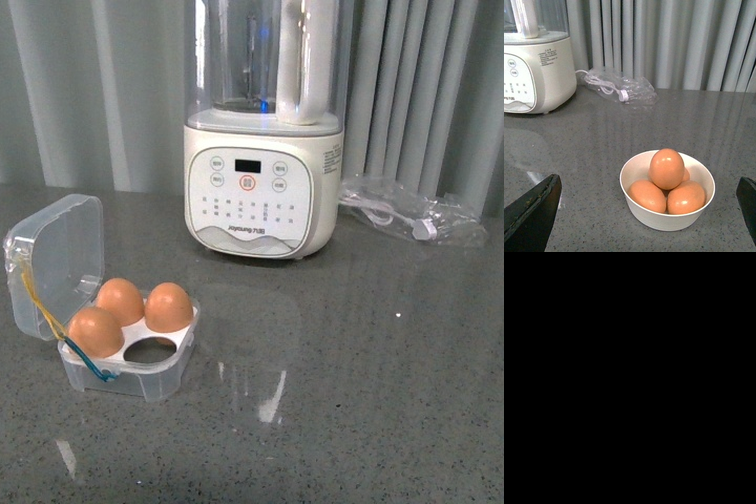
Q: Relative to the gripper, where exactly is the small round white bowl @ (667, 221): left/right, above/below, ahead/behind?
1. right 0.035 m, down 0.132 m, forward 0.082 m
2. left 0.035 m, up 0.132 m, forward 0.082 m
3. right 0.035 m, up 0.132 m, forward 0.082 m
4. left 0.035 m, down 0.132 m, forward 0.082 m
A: 1
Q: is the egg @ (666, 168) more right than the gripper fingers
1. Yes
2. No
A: 1
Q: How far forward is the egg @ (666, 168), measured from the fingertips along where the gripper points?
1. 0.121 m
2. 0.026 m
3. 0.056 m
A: 1
